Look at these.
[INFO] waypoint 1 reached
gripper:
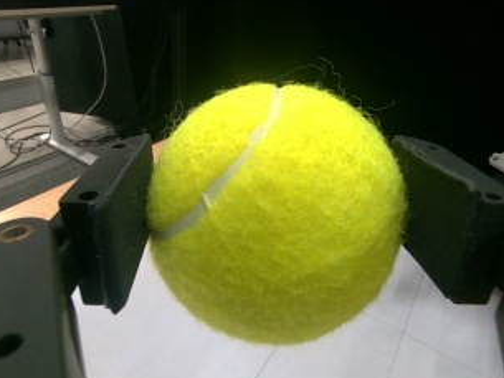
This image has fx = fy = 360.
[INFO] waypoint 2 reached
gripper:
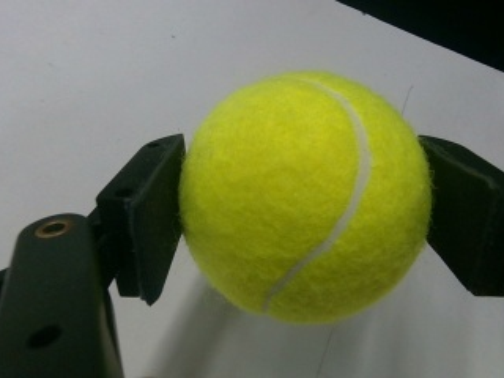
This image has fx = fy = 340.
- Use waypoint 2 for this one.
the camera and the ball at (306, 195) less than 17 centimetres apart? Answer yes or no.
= Yes
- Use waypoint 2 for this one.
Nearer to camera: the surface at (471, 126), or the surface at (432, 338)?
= surface at (432, 338)
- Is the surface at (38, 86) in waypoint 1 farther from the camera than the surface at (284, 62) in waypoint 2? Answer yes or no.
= Yes
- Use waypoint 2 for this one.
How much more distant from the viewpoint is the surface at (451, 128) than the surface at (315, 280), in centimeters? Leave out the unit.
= 13.4
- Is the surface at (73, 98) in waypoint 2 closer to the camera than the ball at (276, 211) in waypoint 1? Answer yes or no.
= No
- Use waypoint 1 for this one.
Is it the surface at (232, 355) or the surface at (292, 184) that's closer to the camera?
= surface at (292, 184)
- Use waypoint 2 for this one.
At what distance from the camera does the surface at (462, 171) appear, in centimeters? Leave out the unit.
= 8.0
